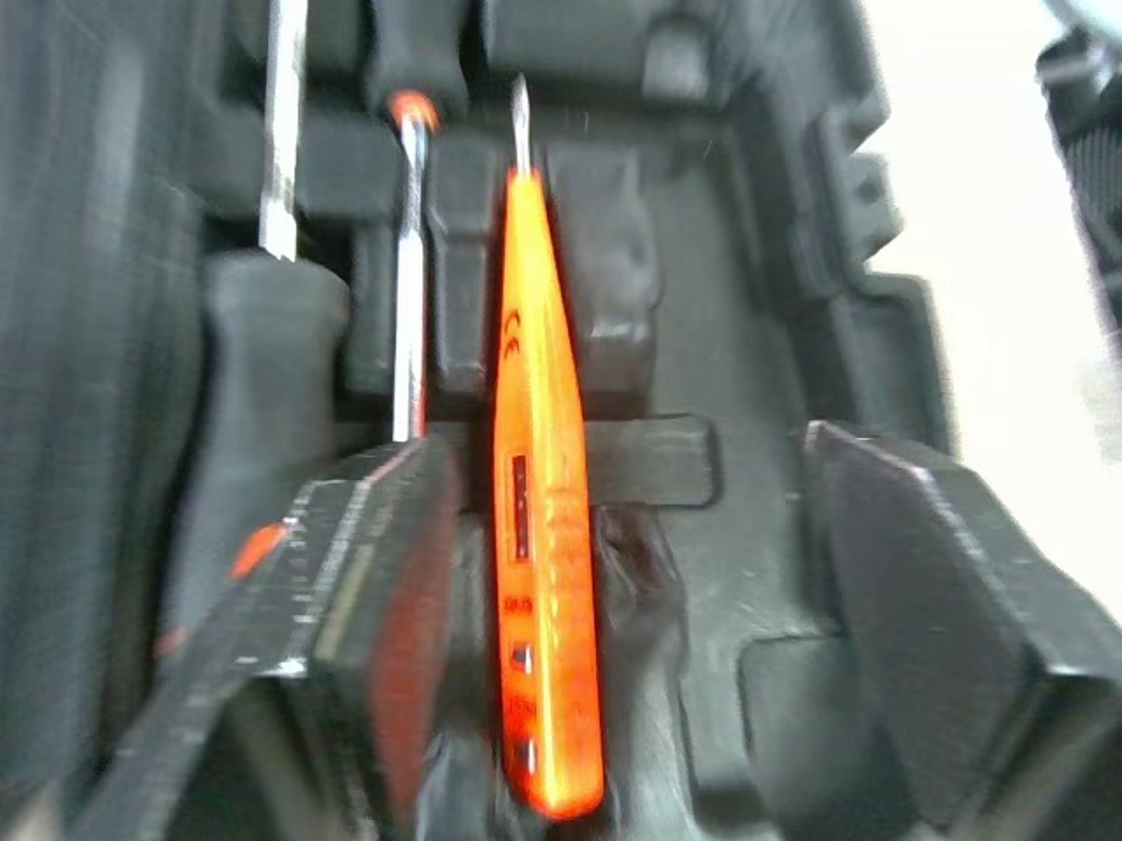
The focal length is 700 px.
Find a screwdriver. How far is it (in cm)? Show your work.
Location: (544, 544)
Endpoints: (495, 451), (585, 446)
Span in the image = √((585 − 495)² + (451 − 446)²) = 90 px
True span ≈ 1.5 cm
Depth = focal length × true span ÷ span in the image = 700 × 1.5 ÷ 90 = 11.7 cm
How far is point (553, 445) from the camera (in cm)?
11.3
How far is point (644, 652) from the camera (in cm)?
11.2
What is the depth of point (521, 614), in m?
0.11
